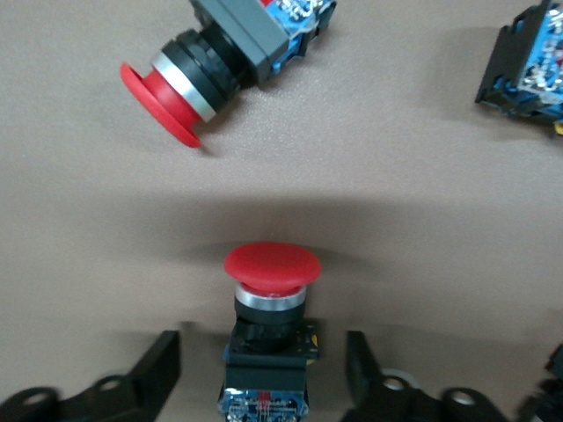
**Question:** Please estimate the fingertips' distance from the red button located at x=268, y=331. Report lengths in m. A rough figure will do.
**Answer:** I'd put it at 0.04 m.

